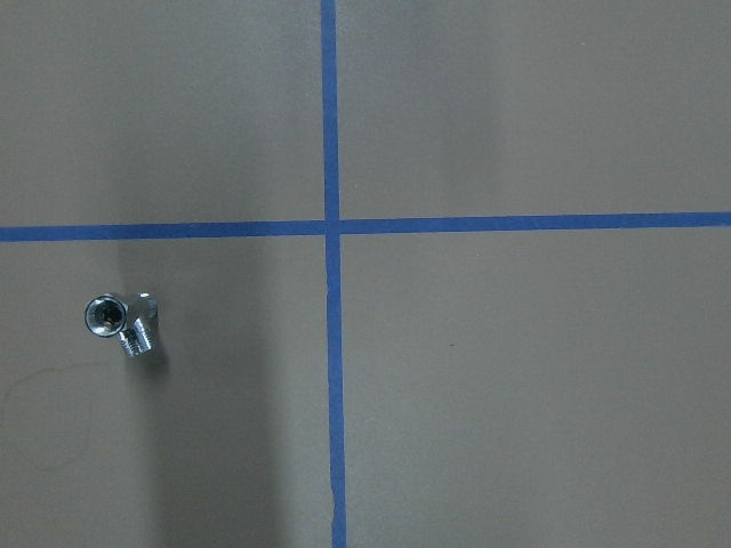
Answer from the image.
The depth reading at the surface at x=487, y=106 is 36.5cm.
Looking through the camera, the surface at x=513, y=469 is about 37.4cm away.
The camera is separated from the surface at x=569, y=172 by 36.9cm.
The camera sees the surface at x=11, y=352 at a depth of 35.9cm.
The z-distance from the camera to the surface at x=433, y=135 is 36.5cm.
